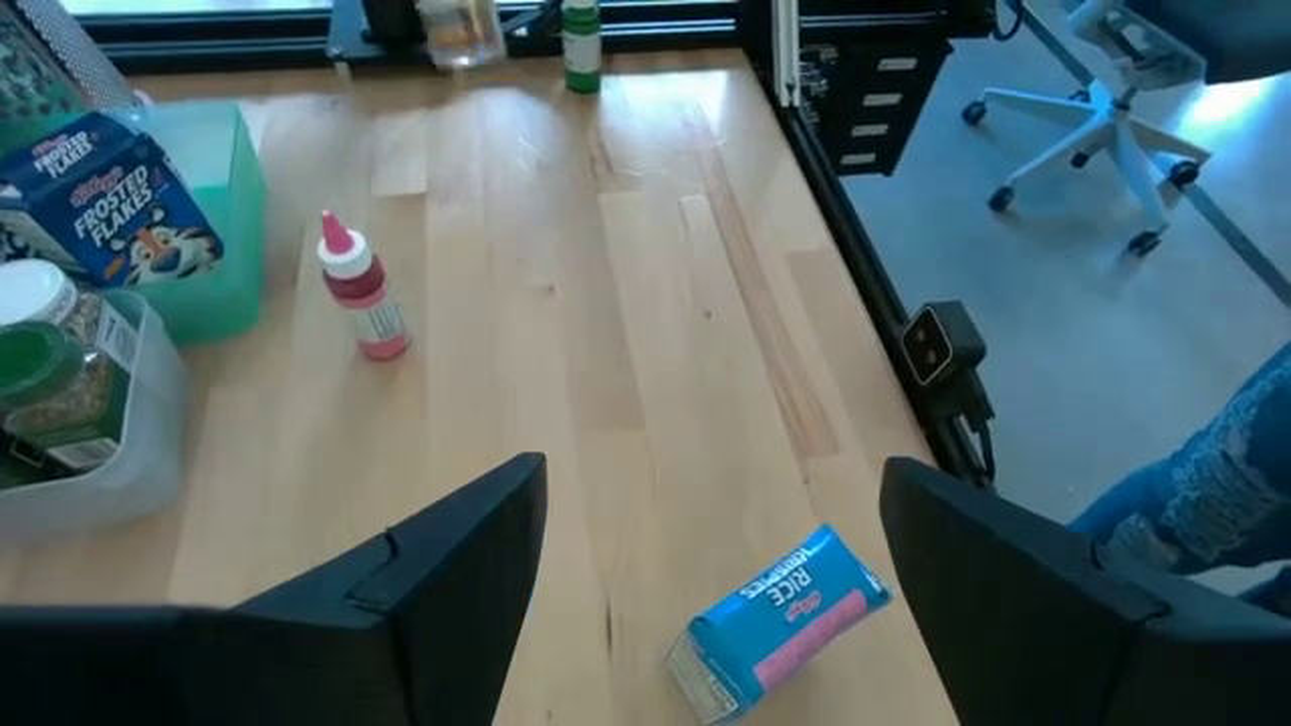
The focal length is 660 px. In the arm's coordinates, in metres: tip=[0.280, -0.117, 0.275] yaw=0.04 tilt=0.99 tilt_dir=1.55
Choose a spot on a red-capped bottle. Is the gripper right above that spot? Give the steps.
Red-capped bottle: at (351, 265)
Where the gripper would land: below the picture
Offset right in the picture ≈ -0.171 m
Offset up in the picture ≈ 0.227 m
Picture right, in the arm's axes = (cos(yaw), sin(yaw)) = (cos(0.04), sin(0.04)) = (0.999, 0.040)
Picture up, in the arm's axes = (-sin(yaw), cos(yaw)) = (-0.040, 0.999)
Move = offset right × picture right + offset up × picture up = -0.171 × (0.999, 0.040) + 0.227 × (-0.040, 0.999) = (-0.180, 0.220) m
Target = tip + move = (0.280, -0.117) + (-0.180, 0.220) = (0.100, 0.103) m
Distance to move = √((-0.180)² + 0.220²) = 0.284 m
Lined up (within 0.02 m)? 0.284 ≥ 0.02, so no
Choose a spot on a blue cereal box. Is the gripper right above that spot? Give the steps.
Blue cereal box: at (759, 634)
Where the gripper would land: below the picture
Offset right in the picture ≈ 0.044 m
Offset up in the picture ≈ 0.016 m
Picture right, in the arm's axes = (cos(yaw), sin(yaw)) = (cos(0.04), sin(0.04)) = (0.999, 0.040)
Picture up, in the arm's axes = (-sin(yaw), cos(yaw)) = (-0.040, 0.999)
Move = offset right × picture right + offset up × picture up = 0.044 × (0.999, 0.040) + 0.016 × (-0.040, 0.999) = (0.043, 0.018) m
Target = tip + move = (0.280, -0.117) + (0.043, 0.018) = (0.323, -0.099) m
Distance to move = √(0.043² + 0.018²) = 0.047 m
Lined up (within 0.02 m)? 0.047 ≥ 0.02, so no
